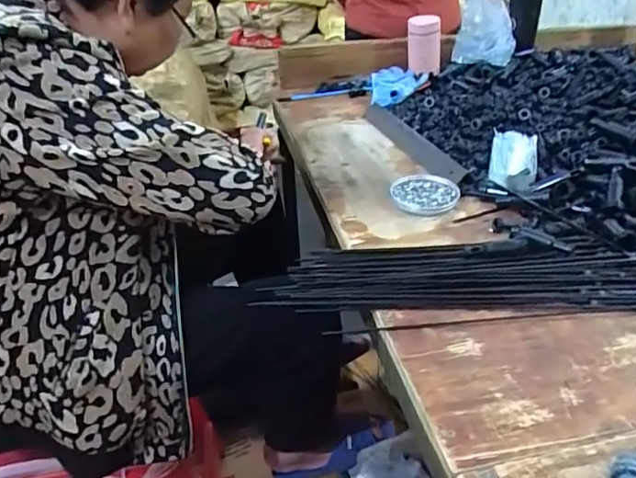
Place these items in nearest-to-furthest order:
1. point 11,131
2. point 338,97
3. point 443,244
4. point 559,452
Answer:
point 559,452 → point 11,131 → point 443,244 → point 338,97

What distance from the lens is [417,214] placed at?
0.689 m

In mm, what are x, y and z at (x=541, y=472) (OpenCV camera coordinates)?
(161, 168, 383)

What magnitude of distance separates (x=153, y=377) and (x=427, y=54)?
779 millimetres

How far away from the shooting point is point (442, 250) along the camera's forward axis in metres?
0.600

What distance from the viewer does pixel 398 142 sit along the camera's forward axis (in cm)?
85.9

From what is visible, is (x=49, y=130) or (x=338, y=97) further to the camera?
(x=338, y=97)

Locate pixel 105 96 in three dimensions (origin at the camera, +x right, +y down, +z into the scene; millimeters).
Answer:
(-215, -143, 535)

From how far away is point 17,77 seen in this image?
0.514 m

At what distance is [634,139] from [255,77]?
1.764 meters

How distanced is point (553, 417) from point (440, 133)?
0.530 m

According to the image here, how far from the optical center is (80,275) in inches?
25.16

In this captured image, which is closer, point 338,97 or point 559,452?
point 559,452

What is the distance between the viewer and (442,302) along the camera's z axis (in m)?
0.534

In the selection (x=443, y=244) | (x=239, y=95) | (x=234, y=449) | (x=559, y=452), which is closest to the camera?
(x=559, y=452)

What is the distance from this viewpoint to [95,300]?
2.114 ft

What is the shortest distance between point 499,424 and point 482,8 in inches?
35.88

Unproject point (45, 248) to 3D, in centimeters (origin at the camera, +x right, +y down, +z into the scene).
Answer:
(-32.1, 1.1, 62.4)

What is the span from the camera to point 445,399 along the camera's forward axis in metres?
0.440

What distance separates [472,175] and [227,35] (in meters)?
1.673

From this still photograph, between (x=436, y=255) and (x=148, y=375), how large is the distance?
0.390 m

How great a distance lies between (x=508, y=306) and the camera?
0.529 m

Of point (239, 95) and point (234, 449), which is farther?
point (239, 95)
